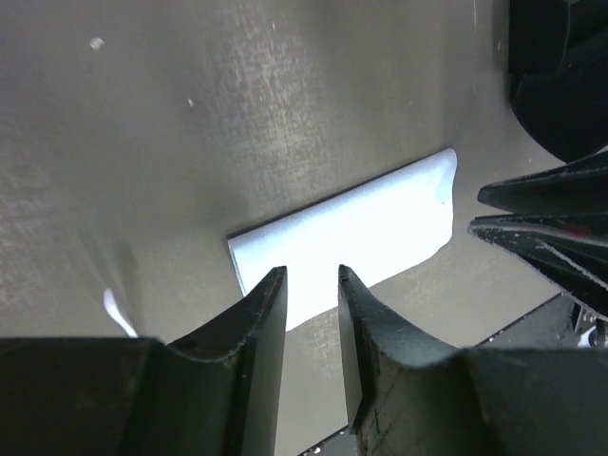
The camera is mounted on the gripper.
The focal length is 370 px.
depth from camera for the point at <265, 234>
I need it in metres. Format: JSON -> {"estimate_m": 0.182}
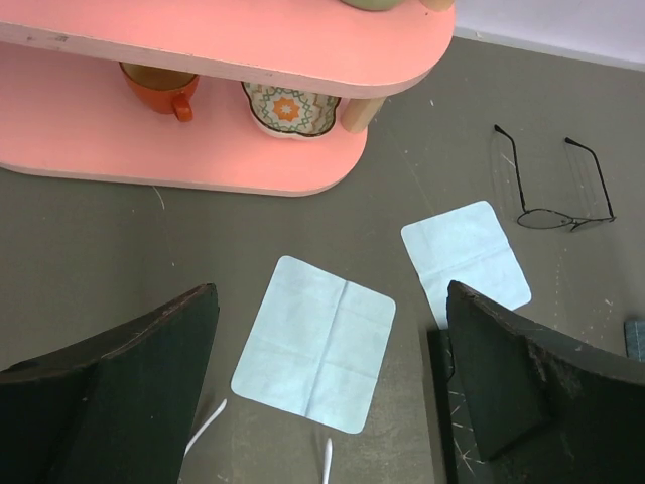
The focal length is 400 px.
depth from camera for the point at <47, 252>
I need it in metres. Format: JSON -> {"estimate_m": 0.341}
